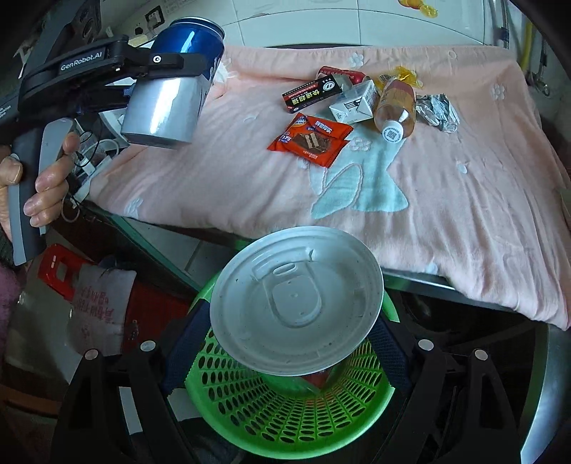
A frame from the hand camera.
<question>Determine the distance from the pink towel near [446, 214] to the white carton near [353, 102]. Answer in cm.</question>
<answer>Roughly 21.1 cm.</answer>
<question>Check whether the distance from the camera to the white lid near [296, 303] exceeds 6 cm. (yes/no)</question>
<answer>Yes.</answer>
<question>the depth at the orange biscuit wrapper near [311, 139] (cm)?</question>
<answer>Roughly 27.4 cm.</answer>
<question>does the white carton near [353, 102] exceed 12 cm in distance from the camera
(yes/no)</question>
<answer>Yes.</answer>
